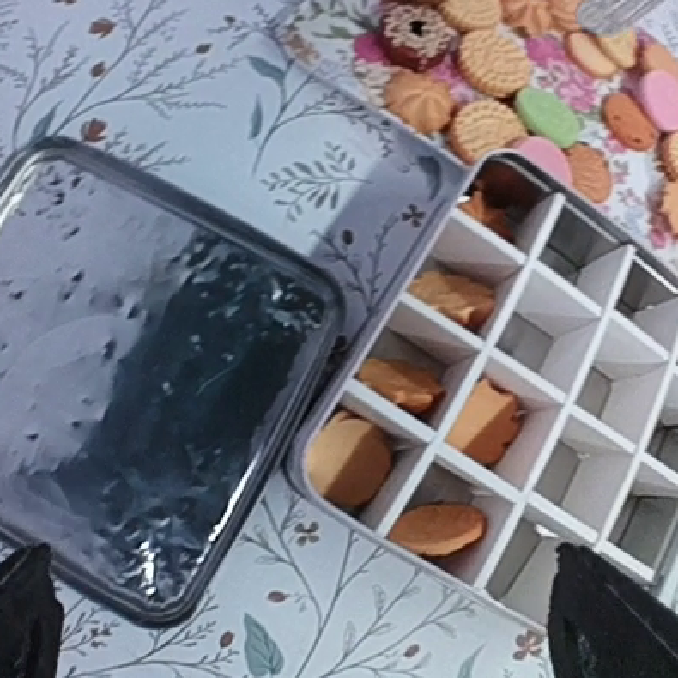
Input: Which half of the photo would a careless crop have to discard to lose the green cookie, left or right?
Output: right
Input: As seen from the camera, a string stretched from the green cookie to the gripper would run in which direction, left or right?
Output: left
